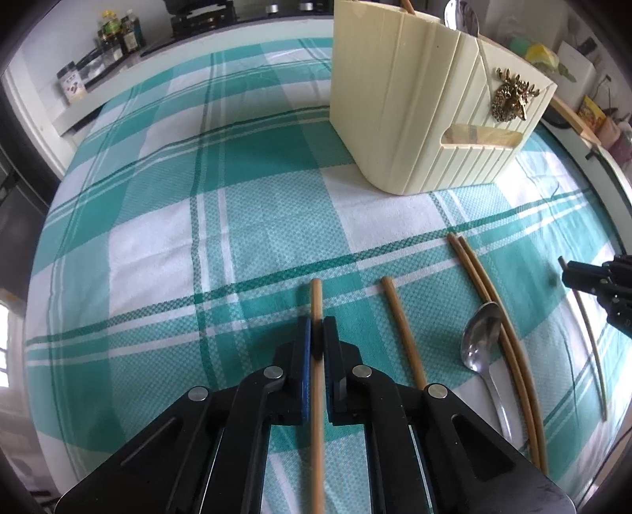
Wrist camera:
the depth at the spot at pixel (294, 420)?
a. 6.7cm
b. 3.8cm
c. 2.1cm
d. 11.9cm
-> a
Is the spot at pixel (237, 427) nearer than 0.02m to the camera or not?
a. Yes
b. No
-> b
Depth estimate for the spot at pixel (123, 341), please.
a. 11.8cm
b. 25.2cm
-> a
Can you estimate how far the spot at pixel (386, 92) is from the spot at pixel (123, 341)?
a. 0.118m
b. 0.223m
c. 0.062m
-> b
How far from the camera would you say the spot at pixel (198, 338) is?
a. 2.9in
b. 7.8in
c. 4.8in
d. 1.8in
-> c
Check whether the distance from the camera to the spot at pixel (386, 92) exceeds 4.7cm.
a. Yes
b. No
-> a
